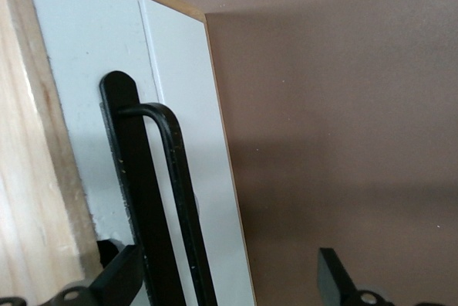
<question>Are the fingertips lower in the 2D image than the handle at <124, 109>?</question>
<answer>Yes.</answer>
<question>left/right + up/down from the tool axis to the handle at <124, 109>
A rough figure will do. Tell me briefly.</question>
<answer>That's 61 mm to the left and 86 mm up.</answer>
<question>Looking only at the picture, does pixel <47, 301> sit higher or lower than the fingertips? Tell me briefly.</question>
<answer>Pixel <47, 301> is lower in the picture.</answer>
